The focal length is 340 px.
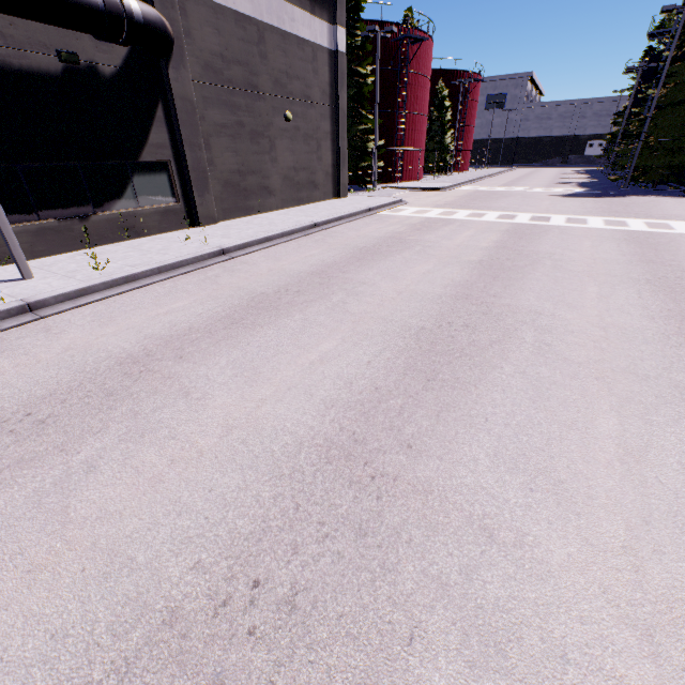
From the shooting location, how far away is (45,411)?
4246mm

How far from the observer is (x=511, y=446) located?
3588mm

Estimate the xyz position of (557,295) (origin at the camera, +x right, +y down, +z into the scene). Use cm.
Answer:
(456, -99, 729)

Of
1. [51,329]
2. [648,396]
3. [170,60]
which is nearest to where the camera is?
[648,396]

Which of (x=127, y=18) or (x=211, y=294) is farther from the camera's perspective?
(x=127, y=18)

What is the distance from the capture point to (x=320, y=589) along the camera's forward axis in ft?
8.02

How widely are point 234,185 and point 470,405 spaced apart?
14810 millimetres

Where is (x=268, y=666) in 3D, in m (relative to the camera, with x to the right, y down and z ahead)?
(-0.45, 1.97, 2.08)

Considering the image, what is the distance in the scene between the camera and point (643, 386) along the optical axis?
4.45m

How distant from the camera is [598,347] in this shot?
17.6 feet

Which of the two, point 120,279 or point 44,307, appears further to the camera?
point 120,279

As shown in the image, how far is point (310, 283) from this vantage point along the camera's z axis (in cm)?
834

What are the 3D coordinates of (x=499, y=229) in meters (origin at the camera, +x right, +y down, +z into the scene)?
(6.24, -4.49, 13.63)

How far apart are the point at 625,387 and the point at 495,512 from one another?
292 centimetres

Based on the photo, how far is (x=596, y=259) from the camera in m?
9.64

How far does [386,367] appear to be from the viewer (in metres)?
4.97

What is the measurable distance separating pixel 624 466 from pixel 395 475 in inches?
88.3

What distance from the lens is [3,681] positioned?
2043 millimetres

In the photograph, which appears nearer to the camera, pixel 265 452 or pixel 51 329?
pixel 265 452

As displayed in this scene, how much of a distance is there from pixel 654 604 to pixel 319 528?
2378 mm

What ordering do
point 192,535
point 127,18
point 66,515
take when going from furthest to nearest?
point 127,18 > point 66,515 > point 192,535

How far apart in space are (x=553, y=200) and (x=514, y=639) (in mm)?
24859

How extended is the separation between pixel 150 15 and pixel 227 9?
491 cm
